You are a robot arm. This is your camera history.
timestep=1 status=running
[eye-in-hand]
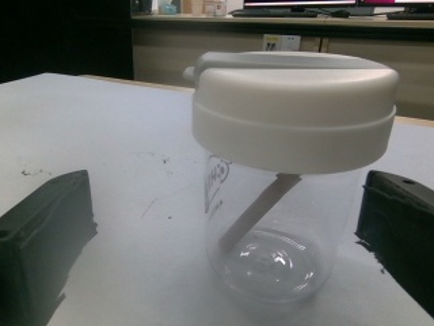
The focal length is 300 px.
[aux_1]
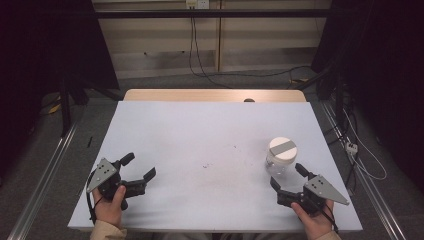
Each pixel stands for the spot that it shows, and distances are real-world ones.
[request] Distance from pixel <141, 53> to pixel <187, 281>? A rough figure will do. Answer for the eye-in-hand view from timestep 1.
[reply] 170 cm
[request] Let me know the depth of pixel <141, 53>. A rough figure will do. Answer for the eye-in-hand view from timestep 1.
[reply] 166 cm
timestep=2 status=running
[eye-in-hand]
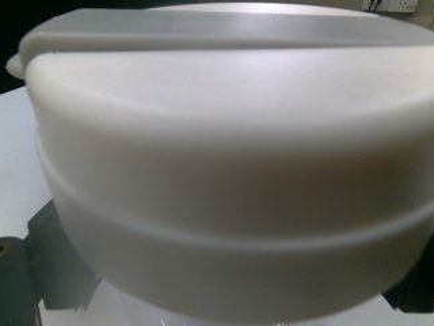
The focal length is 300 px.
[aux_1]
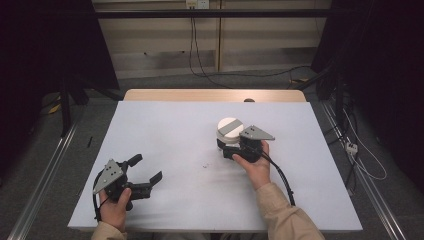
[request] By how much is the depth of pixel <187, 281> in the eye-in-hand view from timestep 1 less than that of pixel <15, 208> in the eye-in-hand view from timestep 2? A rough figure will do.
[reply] 5 cm
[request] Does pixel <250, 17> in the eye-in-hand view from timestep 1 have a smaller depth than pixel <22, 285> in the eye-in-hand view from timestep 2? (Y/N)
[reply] N
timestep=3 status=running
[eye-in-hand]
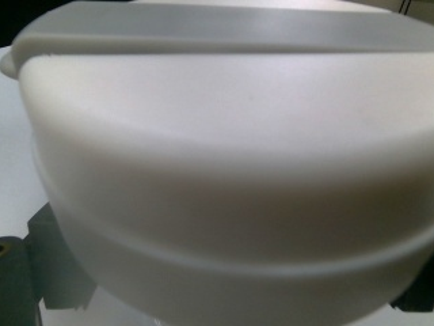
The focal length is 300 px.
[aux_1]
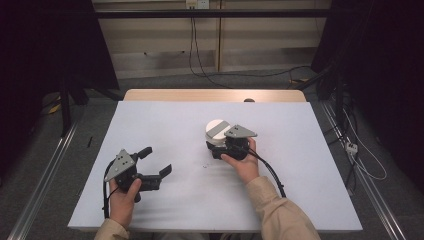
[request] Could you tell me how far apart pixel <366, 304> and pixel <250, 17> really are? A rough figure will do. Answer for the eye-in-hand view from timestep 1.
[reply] 145 cm
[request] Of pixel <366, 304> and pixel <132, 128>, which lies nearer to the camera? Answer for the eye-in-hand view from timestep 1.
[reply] pixel <366, 304>
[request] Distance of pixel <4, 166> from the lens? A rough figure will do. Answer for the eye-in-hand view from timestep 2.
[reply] 26 cm
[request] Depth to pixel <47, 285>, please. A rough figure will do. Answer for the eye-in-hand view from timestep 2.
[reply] 7 cm
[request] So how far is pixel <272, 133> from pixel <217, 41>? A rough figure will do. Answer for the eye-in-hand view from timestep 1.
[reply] 152 cm
